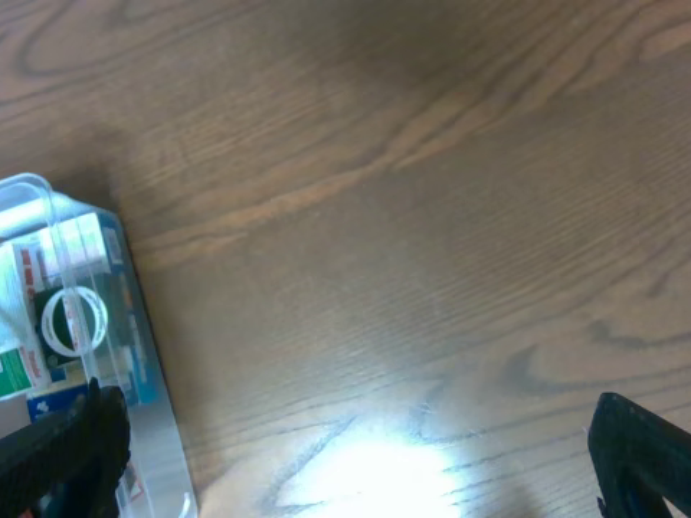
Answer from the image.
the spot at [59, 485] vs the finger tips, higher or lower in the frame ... lower
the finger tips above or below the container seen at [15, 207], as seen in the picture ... below
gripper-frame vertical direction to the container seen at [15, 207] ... down
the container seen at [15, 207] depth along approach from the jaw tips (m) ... 0.282
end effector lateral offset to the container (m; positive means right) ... -0.279
